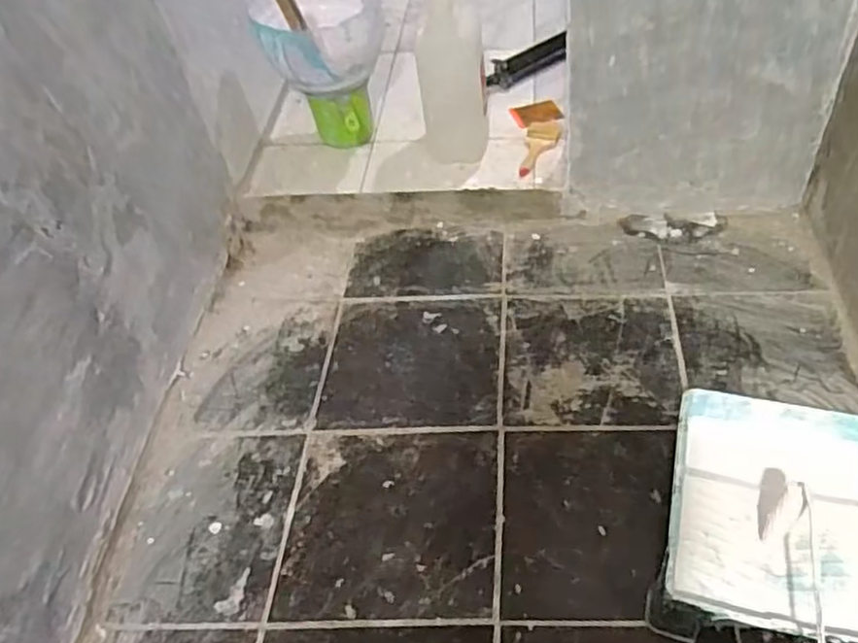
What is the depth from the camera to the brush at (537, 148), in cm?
142.6
